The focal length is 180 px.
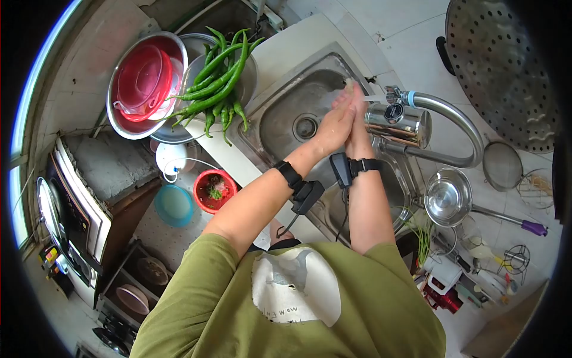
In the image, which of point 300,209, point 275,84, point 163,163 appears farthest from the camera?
point 163,163

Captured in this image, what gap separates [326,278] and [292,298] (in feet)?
0.257

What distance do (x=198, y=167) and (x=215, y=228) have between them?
1.082 meters

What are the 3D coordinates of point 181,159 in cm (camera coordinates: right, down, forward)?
(-57.5, -10.4, 84.5)

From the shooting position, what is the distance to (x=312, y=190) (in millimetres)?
334

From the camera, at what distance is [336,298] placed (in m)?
0.213

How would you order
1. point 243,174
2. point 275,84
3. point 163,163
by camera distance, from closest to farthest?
point 275,84 < point 243,174 < point 163,163

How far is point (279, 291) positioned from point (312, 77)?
1.946ft

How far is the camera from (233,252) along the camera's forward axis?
0.250 m

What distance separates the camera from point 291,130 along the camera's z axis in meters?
0.627

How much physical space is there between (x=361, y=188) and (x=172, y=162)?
0.926 meters

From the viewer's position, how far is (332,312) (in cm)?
19.2

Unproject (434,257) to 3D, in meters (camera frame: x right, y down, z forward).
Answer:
(0.858, 0.463, 0.759)

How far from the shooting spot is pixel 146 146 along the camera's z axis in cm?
96.4

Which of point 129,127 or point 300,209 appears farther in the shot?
point 129,127

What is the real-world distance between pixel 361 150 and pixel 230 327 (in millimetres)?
375

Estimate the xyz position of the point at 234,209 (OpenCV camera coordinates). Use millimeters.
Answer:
(-87, 48, 275)

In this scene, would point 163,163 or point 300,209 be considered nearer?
point 300,209

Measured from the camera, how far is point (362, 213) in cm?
33.8

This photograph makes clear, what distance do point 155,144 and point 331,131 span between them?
4.196ft

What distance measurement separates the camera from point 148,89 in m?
0.512

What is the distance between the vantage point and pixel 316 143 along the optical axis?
1.090ft
